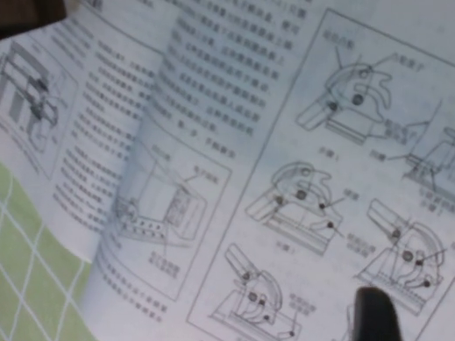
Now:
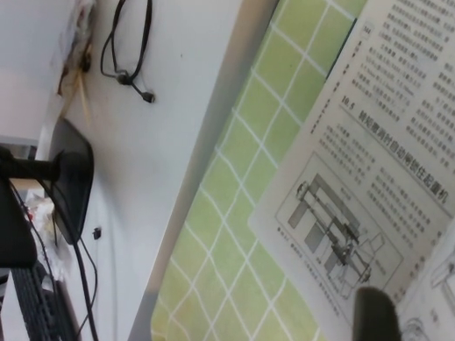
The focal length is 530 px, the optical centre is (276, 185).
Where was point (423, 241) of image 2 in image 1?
[90, 56]
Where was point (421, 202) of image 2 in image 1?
[88, 24]
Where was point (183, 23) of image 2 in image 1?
out of view
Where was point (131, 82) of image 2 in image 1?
out of view
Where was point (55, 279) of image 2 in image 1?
out of view
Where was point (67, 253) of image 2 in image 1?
out of view
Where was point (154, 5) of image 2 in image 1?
out of view
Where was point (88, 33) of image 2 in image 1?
out of view
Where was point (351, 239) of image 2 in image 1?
[43, 91]
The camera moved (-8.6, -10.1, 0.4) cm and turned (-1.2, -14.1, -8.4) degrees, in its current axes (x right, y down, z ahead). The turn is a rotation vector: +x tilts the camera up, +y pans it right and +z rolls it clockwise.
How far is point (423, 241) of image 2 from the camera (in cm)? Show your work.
In image 1: (90, 56)
Lens distortion: small
With the camera's turn undone = (90, 56) rotated by (1.2, 14.1, 8.4) degrees = (247, 35)
Parallax in y = 35 - 241 = -206 px
Pixels from centre = 35 - 185 = -150 px
Depth = (focal length · move down - pixels from centre · move ahead) / parallax = (530 · (-10.1) - (-150) · 0.4) / (-206) = (-5353 - (-60)) / (-206) = -5293 / (-206) = 25.7 cm
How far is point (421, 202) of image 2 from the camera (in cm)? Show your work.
In image 1: (88, 24)
Lens distortion: small
With the camera's turn undone = (88, 24) rotated by (1.2, 14.1, 8.4) degrees = (249, 4)
Parallax in y = 4 - 202 = -198 px
Pixels from centre = 4 - 185 = -181 px
Depth = (focal length · move down - pixels from centre · move ahead) / parallax = (530 · (-10.1) - (-181) · 0.4) / (-198) = (-5353 - (-72.4)) / (-198) = -5280.6 / (-198) = 26.7 cm
